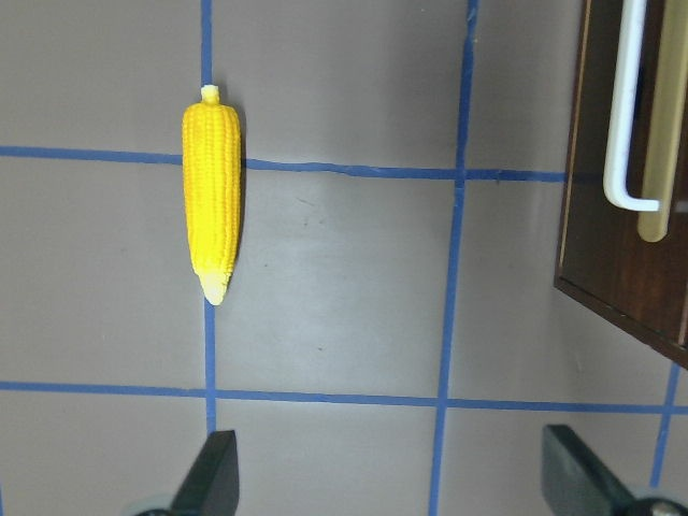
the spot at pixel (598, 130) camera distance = 0.421 meters.
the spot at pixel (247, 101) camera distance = 0.465 meters.
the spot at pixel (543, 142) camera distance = 0.473 meters.
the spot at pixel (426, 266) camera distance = 0.496 meters.
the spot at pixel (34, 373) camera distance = 0.516 meters.
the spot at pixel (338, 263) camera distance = 0.496 meters.
